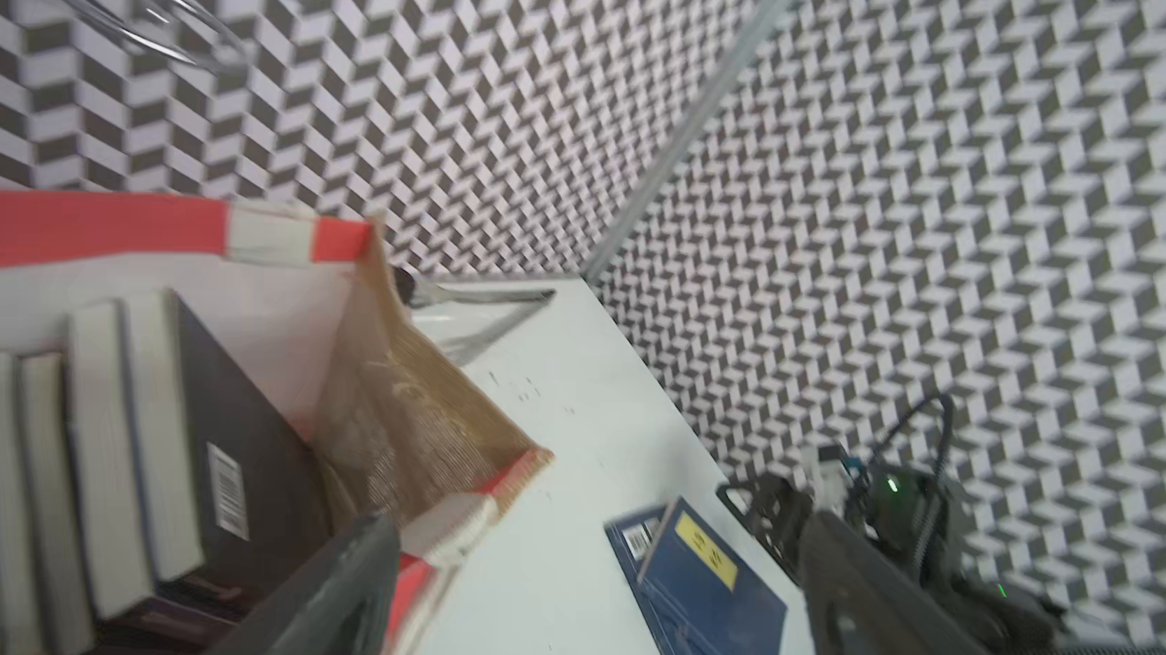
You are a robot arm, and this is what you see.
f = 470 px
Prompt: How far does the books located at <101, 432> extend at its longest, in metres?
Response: 0.121 m.

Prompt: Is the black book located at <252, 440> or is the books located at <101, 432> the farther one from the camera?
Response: The black book.

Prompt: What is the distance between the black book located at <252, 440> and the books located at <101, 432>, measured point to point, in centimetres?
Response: 8.4 cm.

